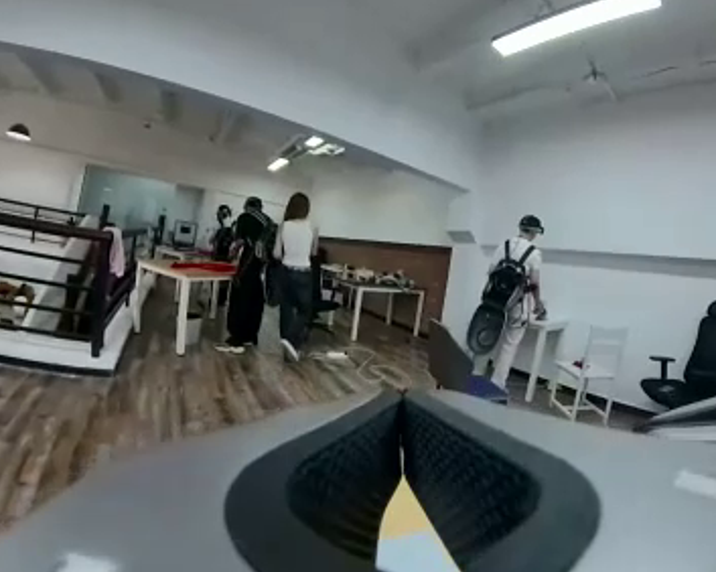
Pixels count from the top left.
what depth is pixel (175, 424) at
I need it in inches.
67.7 inches

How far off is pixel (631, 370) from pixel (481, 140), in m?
3.337 meters

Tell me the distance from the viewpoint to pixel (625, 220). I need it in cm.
226.3 centimeters

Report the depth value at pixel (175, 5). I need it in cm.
169.3 centimeters

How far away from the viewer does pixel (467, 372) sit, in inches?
60.8 inches

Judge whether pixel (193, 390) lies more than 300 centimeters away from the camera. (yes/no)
no

